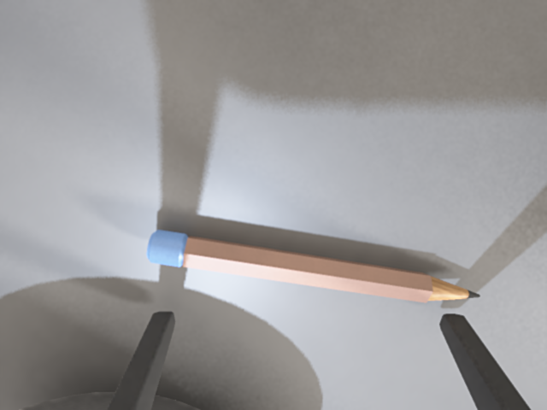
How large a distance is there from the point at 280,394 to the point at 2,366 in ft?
0.33

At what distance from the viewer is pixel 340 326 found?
0.11 m

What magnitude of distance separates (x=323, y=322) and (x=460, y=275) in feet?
0.14

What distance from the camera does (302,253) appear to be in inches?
3.67

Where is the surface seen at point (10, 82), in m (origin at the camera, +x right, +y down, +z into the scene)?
(-0.055, -0.026, 0.070)

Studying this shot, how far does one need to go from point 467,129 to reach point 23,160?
0.10m

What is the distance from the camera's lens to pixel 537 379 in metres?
0.12

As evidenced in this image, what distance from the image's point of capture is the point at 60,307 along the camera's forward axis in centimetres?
10.4

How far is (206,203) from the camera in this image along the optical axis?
8.5 cm

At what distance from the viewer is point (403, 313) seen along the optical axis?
4.14 inches

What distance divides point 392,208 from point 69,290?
0.314 ft

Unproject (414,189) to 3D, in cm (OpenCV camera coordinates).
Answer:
(3.5, -0.4, 8.3)

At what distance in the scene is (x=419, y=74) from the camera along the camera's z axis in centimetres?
6.9

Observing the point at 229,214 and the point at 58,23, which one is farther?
the point at 229,214

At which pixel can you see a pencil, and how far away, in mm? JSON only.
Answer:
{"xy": [298, 268], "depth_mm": 86}

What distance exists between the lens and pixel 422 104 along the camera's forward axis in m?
0.07
